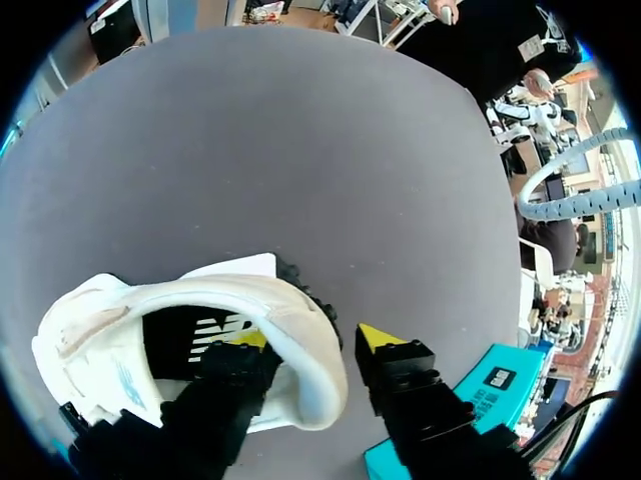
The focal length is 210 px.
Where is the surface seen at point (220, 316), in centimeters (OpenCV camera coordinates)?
(-5.8, 4.3, 11.2)

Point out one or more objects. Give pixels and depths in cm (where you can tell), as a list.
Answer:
- black insole (195, 335): 10.8 cm
- white flat sheet (240, 266)

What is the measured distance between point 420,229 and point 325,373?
20.4cm

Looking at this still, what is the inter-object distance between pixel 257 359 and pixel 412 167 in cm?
25.7

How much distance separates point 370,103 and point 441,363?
1.226ft

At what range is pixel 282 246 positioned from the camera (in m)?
0.173

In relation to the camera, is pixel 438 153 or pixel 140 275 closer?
pixel 140 275

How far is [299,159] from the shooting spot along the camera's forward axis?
183 mm

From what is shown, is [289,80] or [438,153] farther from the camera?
[438,153]

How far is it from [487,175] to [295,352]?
1.595ft

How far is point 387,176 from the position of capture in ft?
0.712

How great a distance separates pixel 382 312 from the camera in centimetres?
20.3

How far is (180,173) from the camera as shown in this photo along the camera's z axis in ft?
0.475

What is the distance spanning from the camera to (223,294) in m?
0.084

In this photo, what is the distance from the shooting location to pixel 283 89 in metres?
0.181

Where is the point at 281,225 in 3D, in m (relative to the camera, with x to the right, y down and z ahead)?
(-0.030, -0.016, 0.174)

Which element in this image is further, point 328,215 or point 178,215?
point 328,215

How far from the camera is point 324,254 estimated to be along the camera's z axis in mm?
185
